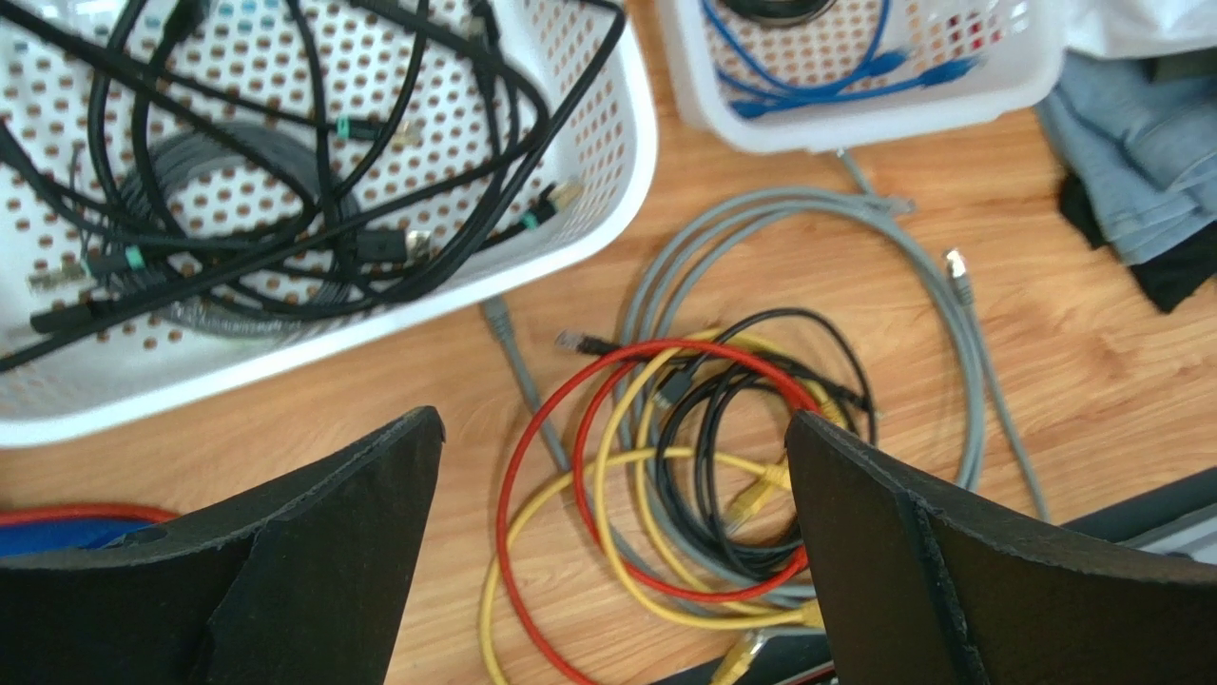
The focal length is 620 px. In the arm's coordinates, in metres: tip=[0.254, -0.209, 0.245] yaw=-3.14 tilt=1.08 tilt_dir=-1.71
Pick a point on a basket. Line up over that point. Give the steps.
Basket: at (286, 350)
Spot straight below the gripper: (515, 447)
Gap right in the image: about -0.108 m
Gap up in the image: about 0.037 m
Image right, in the arm's axes = (cos(yaw), sin(yaw)) = (cos(-3.14), sin(-3.14)) = (-1.000, -0.002)
Image up, in the arm's axes = (-sin(yaw), cos(yaw)) = (0.002, -1.000)
Move = gap right * image right + gap up * image up = -0.108 * (-1.000, -0.002) + 0.037 * (0.002, -1.000) = (0.108, -0.037) m
Target = tip + move = (0.254, -0.209) + (0.108, -0.037) = (0.362, -0.246) m
Length of the move = sqrt(0.108^2 + (-0.037)^2) = 0.114 m
Lined up before moving (within 0.02 m)? 0.114 >= 0.02, so no
